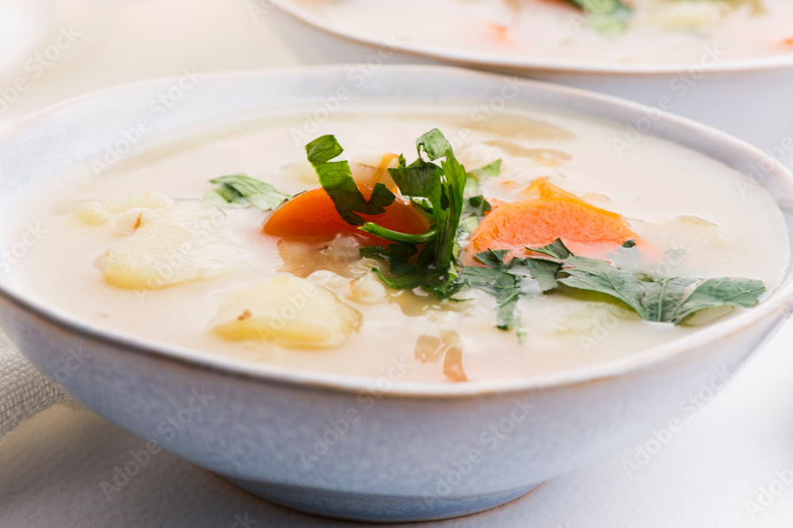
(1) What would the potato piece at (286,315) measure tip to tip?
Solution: about 0.028 metres
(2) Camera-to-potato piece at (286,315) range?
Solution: about 0.305 metres
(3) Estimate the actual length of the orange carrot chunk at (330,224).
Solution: about 0.036 metres
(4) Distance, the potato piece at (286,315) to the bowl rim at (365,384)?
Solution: about 0.041 metres
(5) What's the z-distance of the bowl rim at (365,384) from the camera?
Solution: about 0.270 metres
